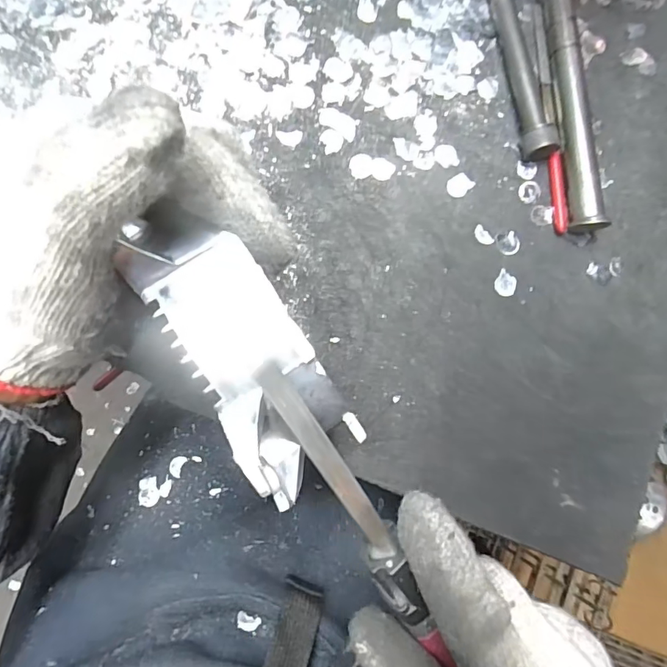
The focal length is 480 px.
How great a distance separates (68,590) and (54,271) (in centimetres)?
26.6

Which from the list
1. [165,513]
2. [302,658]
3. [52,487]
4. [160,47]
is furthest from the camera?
[165,513]

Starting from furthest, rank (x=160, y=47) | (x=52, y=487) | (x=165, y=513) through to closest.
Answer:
(x=165, y=513) → (x=160, y=47) → (x=52, y=487)

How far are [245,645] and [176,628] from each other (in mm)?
49

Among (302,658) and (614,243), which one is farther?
(614,243)

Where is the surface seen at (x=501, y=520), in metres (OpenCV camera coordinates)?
(0.107, 0.119, 0.311)

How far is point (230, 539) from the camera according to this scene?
319 mm

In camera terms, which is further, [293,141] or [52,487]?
[293,141]

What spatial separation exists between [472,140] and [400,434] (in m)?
0.209

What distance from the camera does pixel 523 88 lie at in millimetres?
329

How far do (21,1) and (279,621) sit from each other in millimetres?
424

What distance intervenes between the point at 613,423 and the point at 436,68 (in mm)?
275

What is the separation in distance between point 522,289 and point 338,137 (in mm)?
162

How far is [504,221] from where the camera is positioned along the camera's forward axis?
1.092 feet

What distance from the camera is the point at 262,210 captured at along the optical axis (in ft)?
0.555

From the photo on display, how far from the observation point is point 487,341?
1.067 ft

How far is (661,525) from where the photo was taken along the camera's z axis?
3.285 feet

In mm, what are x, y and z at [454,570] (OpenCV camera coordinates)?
(45, 87, 180)

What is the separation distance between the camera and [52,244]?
0.443 ft

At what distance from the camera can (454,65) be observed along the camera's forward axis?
339 mm

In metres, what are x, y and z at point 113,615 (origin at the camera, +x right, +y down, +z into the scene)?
(-0.135, 0.172, 0.297)

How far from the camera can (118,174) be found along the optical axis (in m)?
0.127
